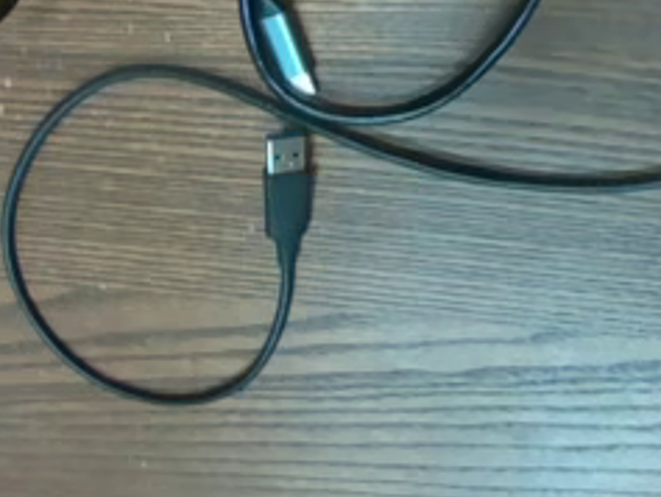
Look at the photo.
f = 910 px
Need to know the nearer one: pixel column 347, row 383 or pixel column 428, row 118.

pixel column 428, row 118

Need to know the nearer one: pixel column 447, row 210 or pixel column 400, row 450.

pixel column 447, row 210

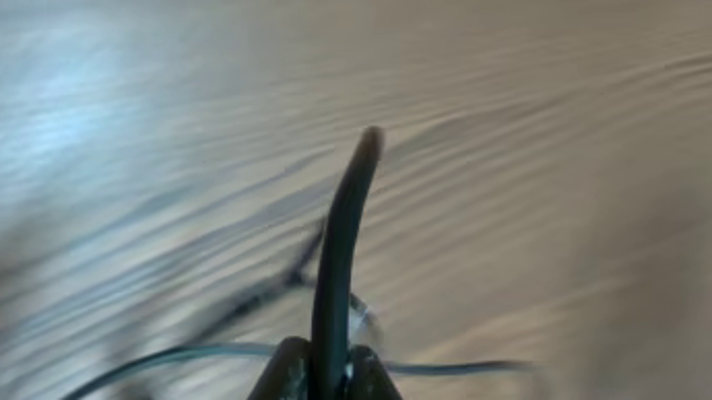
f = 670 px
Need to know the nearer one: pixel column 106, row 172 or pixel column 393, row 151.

pixel column 106, row 172

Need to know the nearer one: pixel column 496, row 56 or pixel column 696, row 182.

pixel column 496, row 56

